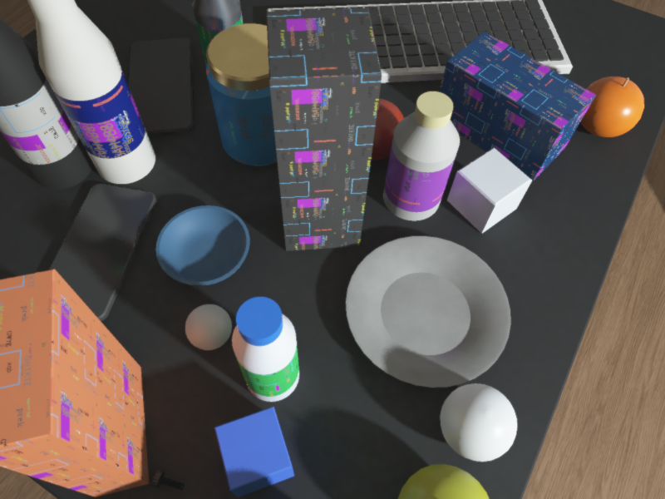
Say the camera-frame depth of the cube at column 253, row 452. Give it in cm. 38.5
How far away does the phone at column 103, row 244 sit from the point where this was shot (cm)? 51.1
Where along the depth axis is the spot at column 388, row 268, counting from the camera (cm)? 50.3
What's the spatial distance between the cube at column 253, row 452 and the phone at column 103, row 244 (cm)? 25.2
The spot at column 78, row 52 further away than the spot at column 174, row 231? No
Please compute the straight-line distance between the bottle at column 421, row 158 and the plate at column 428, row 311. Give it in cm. 13.6
